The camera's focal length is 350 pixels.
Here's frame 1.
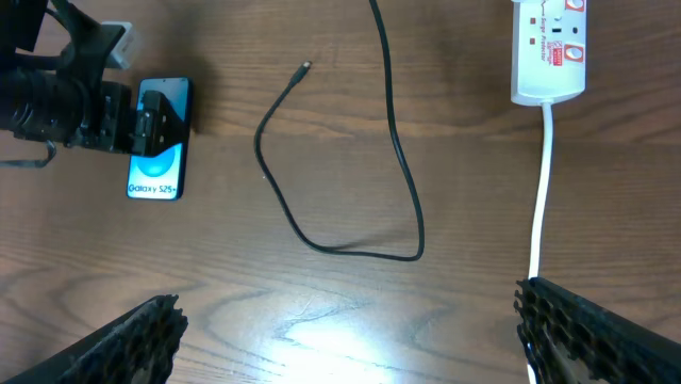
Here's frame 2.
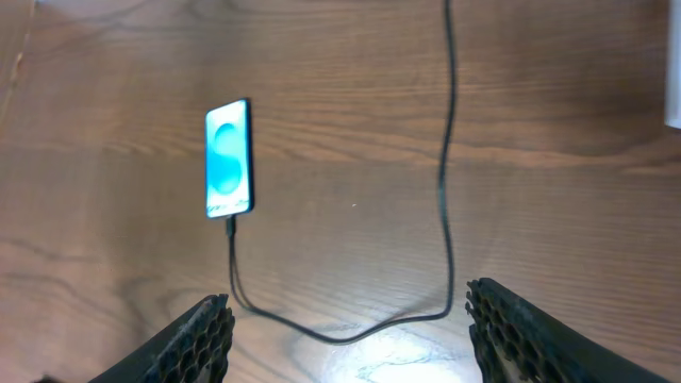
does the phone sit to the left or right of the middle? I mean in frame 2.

left

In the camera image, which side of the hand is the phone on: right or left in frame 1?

left

